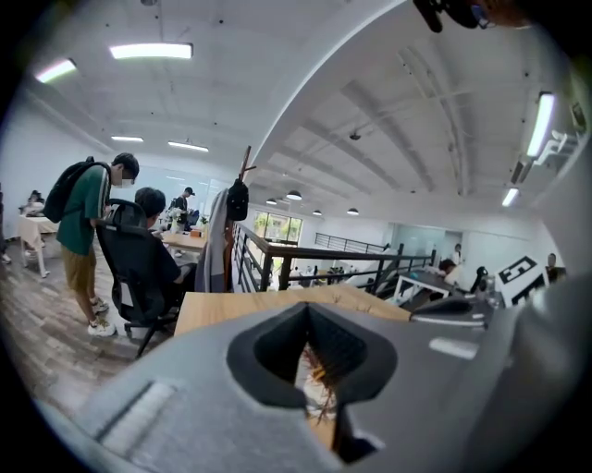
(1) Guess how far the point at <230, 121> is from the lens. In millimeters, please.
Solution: Around 2803 millimeters
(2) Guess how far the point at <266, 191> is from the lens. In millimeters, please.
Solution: Around 6204 millimeters
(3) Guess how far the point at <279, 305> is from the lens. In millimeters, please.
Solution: Around 681 millimeters
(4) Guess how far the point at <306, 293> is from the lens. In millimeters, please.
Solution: Around 881 millimeters
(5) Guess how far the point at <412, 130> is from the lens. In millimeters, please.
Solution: Around 2091 millimeters
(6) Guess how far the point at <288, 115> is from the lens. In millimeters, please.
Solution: Around 1043 millimeters
